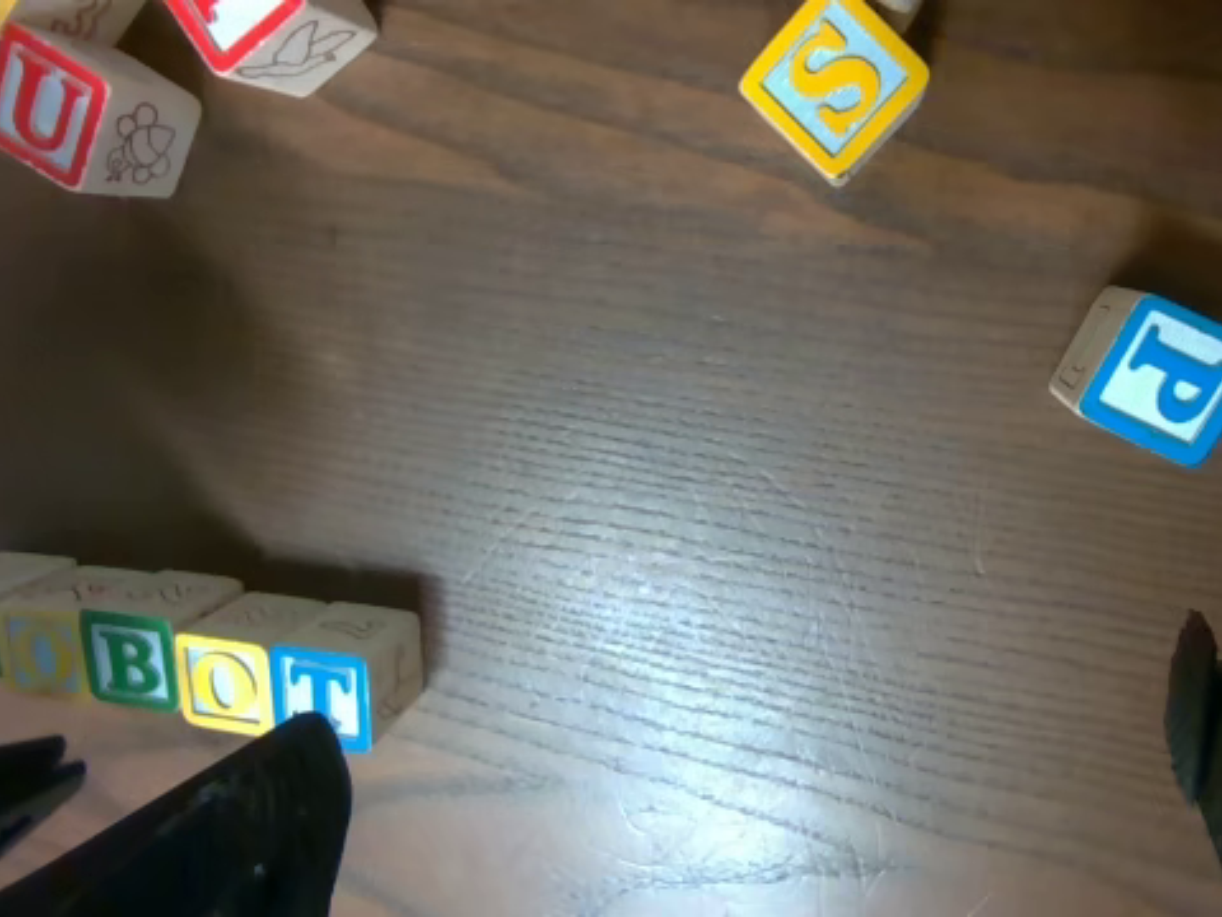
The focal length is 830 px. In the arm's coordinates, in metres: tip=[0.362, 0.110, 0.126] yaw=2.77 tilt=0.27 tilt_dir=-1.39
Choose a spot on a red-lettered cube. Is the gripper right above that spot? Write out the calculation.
Red-lettered cube: at (85, 115)
Where the gripper would land: (808, 488)
Gap right in the image ≈ -0.173 m
Gap up in the image ≈ 0.092 m
Image right, in the arm's axes = (cos(yaw), sin(yaw)) = (cos(2.77), sin(2.77)) = (-0.932, 0.363)
Image up, in the arm's axes = (-sin(yaw), cos(yaw)) = (-0.363, -0.932)
Move = gap right × image right + gap up × image up = -0.173 × (-0.932, 0.363) + 0.092 × (-0.363, -0.932) = (0.128, -0.149) m
New position = tip + move = (0.362, 0.110) + (0.128, -0.149) = (0.490, -0.039) m
Distance to move = √(0.128² + (-0.149)²) = 0.196 m
Lined up (within 0.02 m)? 0.196 ≥ 0.02, so no
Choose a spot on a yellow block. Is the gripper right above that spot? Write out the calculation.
Yellow block: at (225, 689)
Where the gripper would land: (808, 488)
Gap right in the image ≈ -0.163 m
Gap up in the image ≈ -0.060 m
Image right, in the arm's axes = (cos(yaw), sin(yaw)) = (cos(2.77), sin(2.77)) = (-0.932, 0.363)
Image up, in the arm's axes = (-sin(yaw), cos(yaw)) = (-0.363, -0.932)
Move = gap right × image right + gap up × image up = -0.163 × (-0.932, 0.363) + (-0.060) × (-0.363, -0.932) = (0.174, -0.003) m
New position = tip + move = (0.362, 0.110) + (0.174, -0.003) = (0.536, 0.107) m
Distance to move = √(0.174² + (-0.003)²) = 0.174 m
Lined up (within 0.02 m)? 0.174 ≥ 0.02, so no
